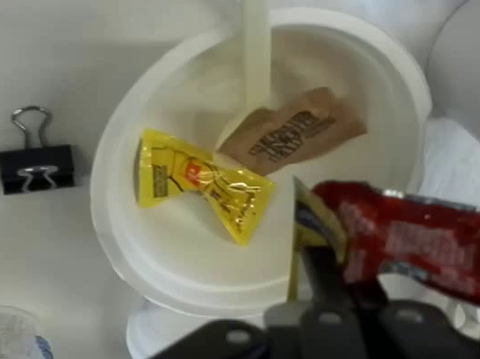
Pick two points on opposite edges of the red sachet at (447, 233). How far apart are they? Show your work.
Actual span ≈ 2.1 cm
Edges: (436, 289), (454, 203)
Span in pixels = √((454 − 436)² + (289 − 203)²) = 88 px
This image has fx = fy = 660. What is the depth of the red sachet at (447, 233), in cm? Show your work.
Depth = focal length × actual span / span in pixels = 660 × 2.1 / 88 = 15.8 cm
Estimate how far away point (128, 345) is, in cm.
38.9
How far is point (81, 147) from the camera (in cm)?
31.0
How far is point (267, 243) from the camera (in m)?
0.355
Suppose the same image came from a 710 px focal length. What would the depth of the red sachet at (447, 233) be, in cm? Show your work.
Depth = focal length × actual span / span in pixels = 710 × 2.1 / 88 = 16.9 cm
